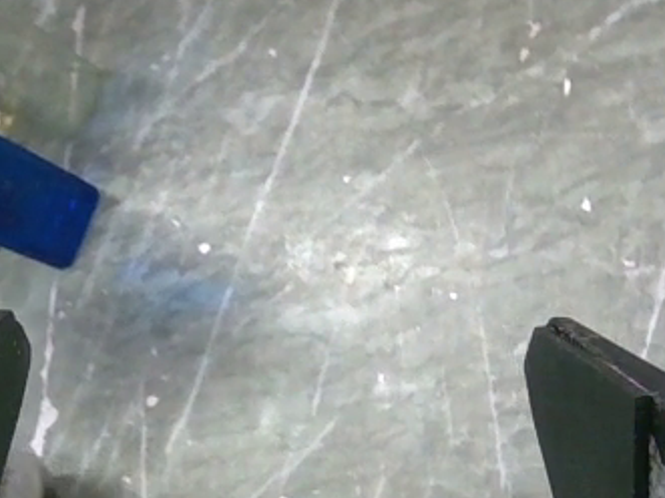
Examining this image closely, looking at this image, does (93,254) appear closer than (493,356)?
No

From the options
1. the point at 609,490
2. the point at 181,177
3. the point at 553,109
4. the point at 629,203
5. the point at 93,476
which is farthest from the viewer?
the point at 181,177

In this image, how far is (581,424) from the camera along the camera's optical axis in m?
0.122

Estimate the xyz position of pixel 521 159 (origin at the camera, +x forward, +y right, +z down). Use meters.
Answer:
(0.454, 0.098, -0.047)

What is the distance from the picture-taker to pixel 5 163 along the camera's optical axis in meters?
0.504

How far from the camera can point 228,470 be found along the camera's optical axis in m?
0.474

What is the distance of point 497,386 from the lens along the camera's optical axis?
0.425 metres

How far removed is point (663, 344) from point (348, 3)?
0.274 meters

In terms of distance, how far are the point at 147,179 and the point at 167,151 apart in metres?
0.022

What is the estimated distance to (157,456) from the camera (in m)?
0.497

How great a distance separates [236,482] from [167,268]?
13.9 cm

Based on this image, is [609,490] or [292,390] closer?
[609,490]

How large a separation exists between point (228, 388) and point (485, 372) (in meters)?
0.147

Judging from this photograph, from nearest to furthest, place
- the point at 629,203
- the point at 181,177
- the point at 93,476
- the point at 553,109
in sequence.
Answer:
the point at 629,203, the point at 553,109, the point at 93,476, the point at 181,177

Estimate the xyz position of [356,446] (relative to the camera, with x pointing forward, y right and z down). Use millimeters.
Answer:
(447, 12, 101)

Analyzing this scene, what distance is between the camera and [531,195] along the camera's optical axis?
446 millimetres

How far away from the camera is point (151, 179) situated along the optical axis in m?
0.560

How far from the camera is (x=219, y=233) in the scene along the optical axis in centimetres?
52.3

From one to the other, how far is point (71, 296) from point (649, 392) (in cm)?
50.2

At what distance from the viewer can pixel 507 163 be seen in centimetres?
45.7

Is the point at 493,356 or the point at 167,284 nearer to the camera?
the point at 493,356

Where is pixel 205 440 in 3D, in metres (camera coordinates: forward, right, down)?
(0.486, -0.071, 0.106)

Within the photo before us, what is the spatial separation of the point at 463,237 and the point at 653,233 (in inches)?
3.67
